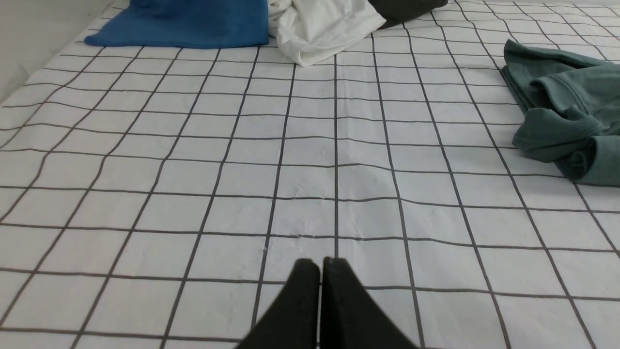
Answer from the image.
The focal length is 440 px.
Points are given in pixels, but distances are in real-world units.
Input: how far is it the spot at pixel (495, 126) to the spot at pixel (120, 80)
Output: 385 millimetres
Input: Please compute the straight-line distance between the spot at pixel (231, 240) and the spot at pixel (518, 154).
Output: 252 millimetres
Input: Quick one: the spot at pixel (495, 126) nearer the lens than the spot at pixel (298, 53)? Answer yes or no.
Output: yes
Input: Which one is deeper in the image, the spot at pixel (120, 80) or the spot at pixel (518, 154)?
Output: the spot at pixel (120, 80)
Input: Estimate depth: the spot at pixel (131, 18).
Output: 598 millimetres
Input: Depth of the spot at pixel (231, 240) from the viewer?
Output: 297 millimetres
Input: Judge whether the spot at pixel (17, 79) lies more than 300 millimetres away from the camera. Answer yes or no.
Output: yes
